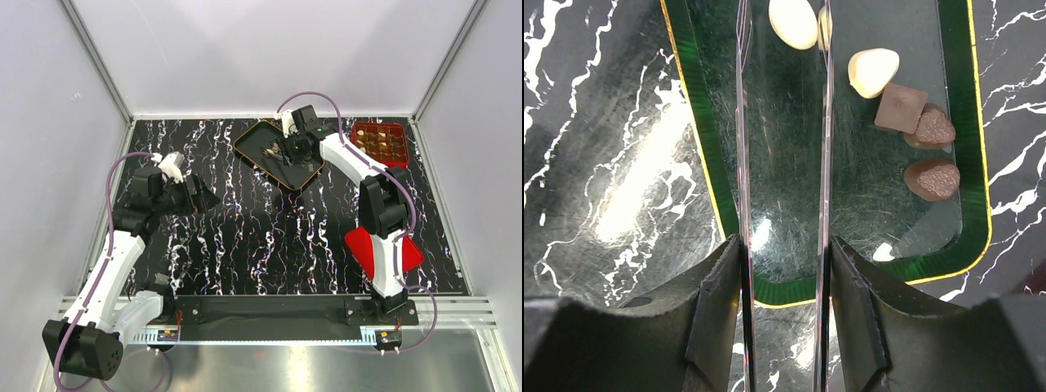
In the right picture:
* **the chocolate at 873,71 measured width:** 2.9 centimeters
* **real distance the chocolate at 873,71 to the black tray at 969,162:** 9.1 centimeters
